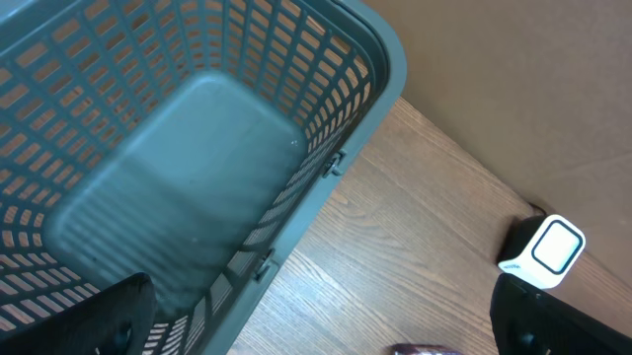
the spot at pixel x=224, y=51–the spot at pixel x=303, y=275 distance (cm): 37.7
the spot at pixel x=457, y=103 distance from lens (cm): 60.7
sensor-to-spot at pixel x=303, y=275 distance (cm): 52.1
the spot at pixel x=194, y=106 z-depth (cm): 52.2
line length the spot at pixel x=457, y=103 to the spot at pixel x=574, y=70 (cm): 18.8
estimated depth of the spot at pixel x=345, y=70 (cm): 38.1
